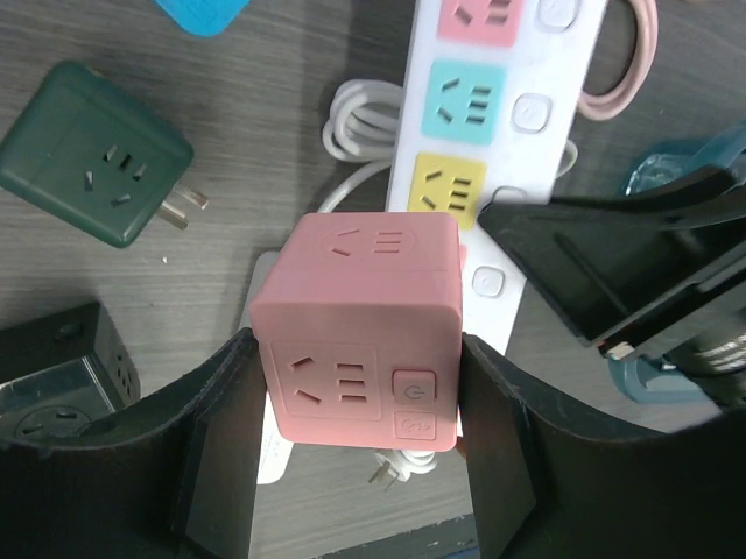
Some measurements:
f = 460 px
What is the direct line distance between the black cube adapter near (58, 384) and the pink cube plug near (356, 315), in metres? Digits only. 0.168
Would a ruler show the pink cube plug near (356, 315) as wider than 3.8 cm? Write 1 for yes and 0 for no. 1
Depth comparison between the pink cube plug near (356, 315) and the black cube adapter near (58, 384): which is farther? black cube adapter
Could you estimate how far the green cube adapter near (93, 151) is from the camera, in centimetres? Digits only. 18.0
